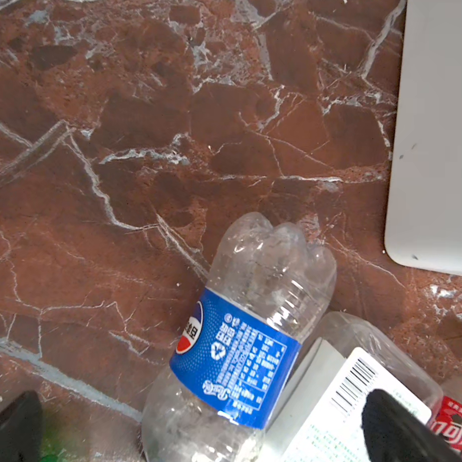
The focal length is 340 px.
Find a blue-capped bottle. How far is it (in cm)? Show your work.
Pixel: (260, 307)
Edge pixels: (173, 354), (275, 402)
Span in pixels = √((275 - 173)² + (402 - 354)²) = 113 px
Real span ≈ 5.2 cm
Distance from the camera = focal length · real span / span in pixels = 340 · 5.2 / 113 = 15.6 cm
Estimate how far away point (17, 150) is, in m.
0.205
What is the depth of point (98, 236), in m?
0.206
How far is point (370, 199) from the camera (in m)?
0.228
